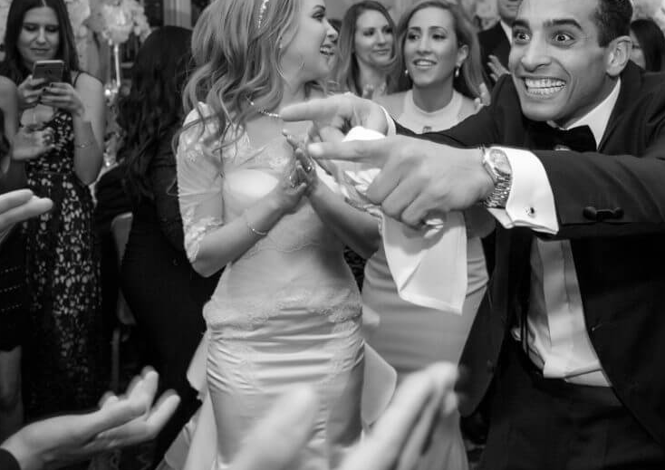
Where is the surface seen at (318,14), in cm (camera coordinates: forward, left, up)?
(207, 3, 54)

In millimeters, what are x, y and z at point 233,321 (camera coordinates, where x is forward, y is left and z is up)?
(2040, 237, -205)

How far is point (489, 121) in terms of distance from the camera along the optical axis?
1762mm

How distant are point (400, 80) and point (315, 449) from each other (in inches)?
79.2

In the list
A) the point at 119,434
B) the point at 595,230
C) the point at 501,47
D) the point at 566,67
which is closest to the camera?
the point at 119,434

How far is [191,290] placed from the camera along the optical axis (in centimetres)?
282

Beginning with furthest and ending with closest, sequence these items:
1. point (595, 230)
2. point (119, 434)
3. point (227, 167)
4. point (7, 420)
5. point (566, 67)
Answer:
point (7, 420), point (227, 167), point (566, 67), point (595, 230), point (119, 434)

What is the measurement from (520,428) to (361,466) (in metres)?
1.06

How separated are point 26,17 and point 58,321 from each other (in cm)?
113

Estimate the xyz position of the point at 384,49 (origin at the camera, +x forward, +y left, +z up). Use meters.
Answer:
(3.73, -0.23, 0.82)

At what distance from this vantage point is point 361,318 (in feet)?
7.20

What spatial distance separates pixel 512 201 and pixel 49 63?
216cm

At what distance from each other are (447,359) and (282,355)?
1.01 metres

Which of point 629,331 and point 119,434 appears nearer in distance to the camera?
point 119,434

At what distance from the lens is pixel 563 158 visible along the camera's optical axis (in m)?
1.20

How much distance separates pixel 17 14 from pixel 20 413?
145cm

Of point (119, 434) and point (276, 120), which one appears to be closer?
point (119, 434)

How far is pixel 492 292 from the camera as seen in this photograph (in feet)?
5.71

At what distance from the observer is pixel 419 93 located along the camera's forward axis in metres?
3.39

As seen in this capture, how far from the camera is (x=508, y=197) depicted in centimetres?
115

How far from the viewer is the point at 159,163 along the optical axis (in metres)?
2.72

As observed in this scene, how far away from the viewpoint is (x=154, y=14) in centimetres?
908
